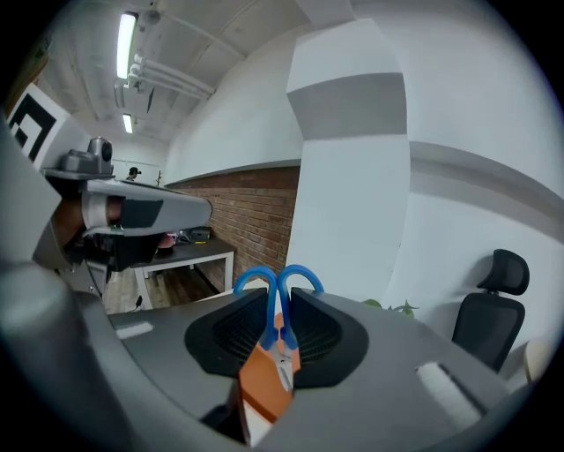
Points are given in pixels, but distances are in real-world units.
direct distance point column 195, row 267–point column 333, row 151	231.2 centimetres.
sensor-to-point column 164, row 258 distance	69.1 centimetres.
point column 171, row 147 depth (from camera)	324.7 centimetres.
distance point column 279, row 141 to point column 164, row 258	103.3 centimetres.
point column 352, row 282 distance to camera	41.9 centimetres.
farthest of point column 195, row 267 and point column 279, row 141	Point column 195, row 267.
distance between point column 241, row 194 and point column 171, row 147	445.0 centimetres.
